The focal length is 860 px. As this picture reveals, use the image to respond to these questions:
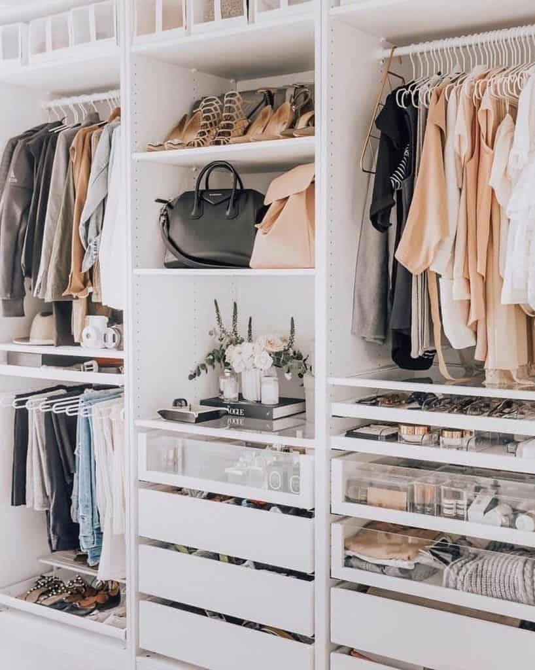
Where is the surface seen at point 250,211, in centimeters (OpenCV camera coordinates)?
(-5, -39, 271)

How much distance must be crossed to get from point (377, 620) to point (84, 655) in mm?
1198

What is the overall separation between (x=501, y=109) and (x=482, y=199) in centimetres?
25

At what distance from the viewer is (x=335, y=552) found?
97.1 inches

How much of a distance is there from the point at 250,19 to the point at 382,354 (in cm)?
109

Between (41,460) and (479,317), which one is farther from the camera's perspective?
(41,460)

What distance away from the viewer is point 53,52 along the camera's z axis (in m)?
3.05

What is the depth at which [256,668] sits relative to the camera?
260cm

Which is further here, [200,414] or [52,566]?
[52,566]

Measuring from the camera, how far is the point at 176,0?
283cm

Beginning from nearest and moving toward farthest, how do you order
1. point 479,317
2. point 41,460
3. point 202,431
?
point 479,317
point 202,431
point 41,460

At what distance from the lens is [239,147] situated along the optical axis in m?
2.62

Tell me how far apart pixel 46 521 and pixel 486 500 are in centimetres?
199

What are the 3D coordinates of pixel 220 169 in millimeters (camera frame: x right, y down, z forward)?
(-167, -589, 3086)

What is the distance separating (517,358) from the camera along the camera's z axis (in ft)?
7.38

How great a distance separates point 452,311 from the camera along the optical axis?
231 cm

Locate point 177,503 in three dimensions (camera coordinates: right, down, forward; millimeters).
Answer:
(-287, 538, 2760)

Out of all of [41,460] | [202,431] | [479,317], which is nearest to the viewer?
[479,317]

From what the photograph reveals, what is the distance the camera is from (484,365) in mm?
2340

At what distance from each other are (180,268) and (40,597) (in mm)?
1442

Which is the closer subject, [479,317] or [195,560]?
[479,317]

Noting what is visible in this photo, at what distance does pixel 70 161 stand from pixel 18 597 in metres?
1.72

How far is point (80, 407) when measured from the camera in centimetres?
311
